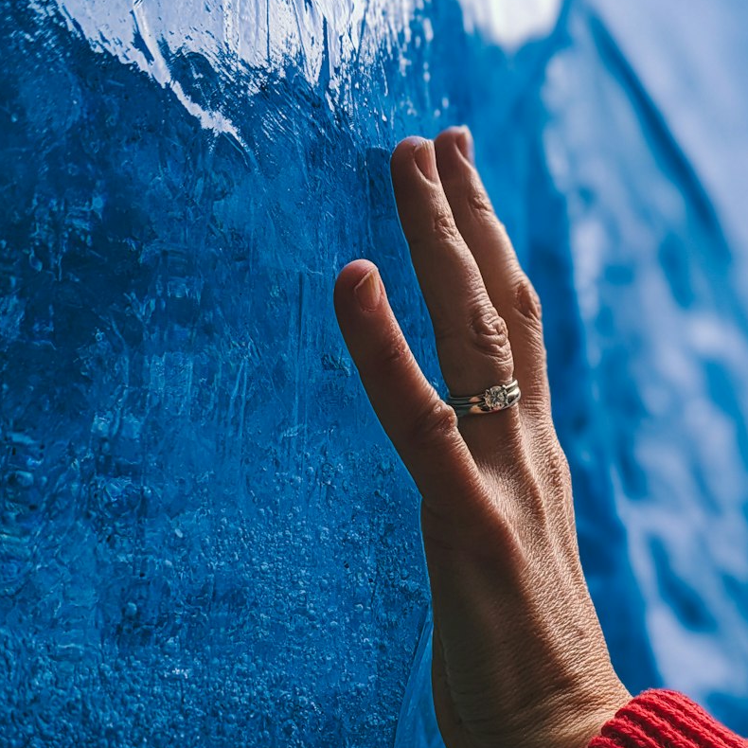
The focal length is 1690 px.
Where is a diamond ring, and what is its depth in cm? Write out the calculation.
Position in the image: (487, 400)
Endpoints: (447, 402), (521, 392)
Size in pixels = √((521 − 447)² + (402 − 392)²) = 75 px
Real size ≈ 2.0 cm
Depth = focal length × real size / size in pixels = 1690 × 2.0 / 75 = 45.1 cm
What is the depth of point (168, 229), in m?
0.412
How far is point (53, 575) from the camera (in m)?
0.384
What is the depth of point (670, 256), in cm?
61.5
